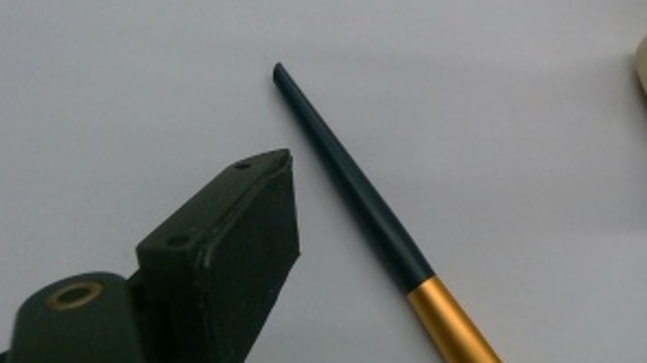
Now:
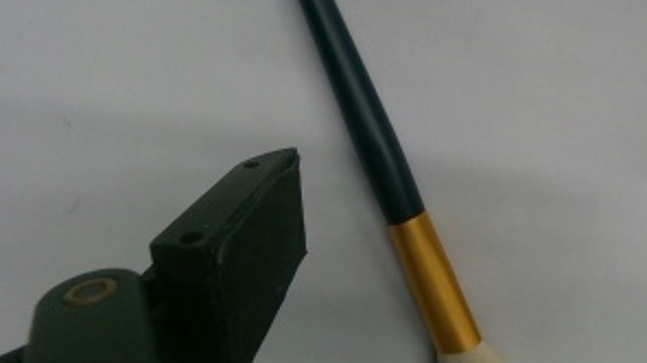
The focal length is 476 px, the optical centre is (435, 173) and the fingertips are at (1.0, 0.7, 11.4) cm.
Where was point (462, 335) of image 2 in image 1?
out of view
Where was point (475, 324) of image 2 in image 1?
out of view
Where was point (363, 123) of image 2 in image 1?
[364, 207]
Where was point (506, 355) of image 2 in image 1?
out of view
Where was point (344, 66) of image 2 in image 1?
[342, 168]
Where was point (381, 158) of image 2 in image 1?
[385, 236]
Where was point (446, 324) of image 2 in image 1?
out of view
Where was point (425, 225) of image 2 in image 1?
[439, 286]
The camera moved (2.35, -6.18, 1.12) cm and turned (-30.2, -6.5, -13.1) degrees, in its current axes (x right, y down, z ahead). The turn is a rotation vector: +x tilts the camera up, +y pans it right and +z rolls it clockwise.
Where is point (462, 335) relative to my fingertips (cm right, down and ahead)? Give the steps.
Match in image 1: out of view, so can't triangulate
Depth ≈ 15.0 cm
Right of the camera = (x - centre x) * depth / focal length = (462 - 435) * 15.0 / 476 = 0.9 cm
Down from the camera = (y - centre y) * depth / focal length = (335 - 173) * 15.0 / 476 = 5.1 cm
From the fingertips = (right, down, depth) - fingertips = (0.9, 5.1, 15.0) - (1.0, 0.7, 11.4) = (-0.1, 4.4, 3.6) cm
Between the fingers? no
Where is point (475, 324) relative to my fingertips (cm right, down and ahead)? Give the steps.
Match in image 1: out of view, so can't triangulate
Depth ≈ 15.4 cm
Right of the camera = (x - centre x) * depth / focal length = (475 - 435) * 15.4 / 476 = 1.3 cm
Down from the camera = (y - centre y) * depth / focal length = (324 - 173) * 15.4 / 476 = 4.9 cm
From the fingertips = (right, down, depth) - fingertips = (1.3, 4.9, 15.4) - (1.0, 0.7, 11.4) = (0.3, 4.2, 4.0) cm
Between the fingers? no
